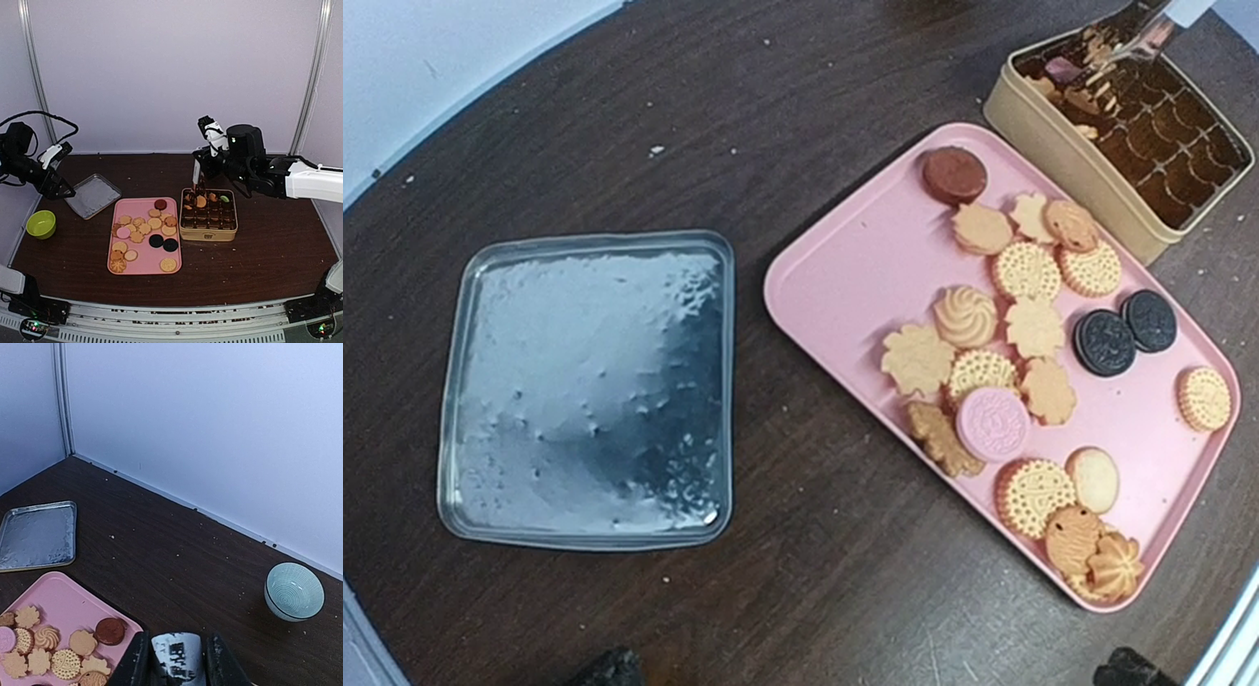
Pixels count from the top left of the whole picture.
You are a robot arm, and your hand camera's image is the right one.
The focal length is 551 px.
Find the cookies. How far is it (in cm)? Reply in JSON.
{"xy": [1020, 341], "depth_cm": 32.7}
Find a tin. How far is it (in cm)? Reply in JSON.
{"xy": [1047, 133], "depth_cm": 34.8}
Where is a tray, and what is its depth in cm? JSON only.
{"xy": [851, 288], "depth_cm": 33.2}
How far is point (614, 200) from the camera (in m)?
0.326
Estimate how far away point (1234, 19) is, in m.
0.525
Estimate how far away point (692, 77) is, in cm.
35.9
